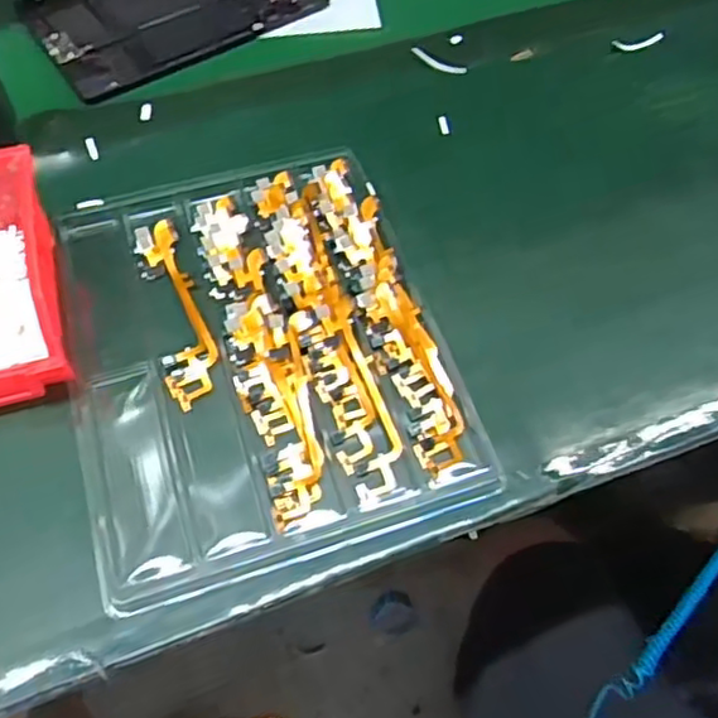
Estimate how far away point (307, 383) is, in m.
0.446
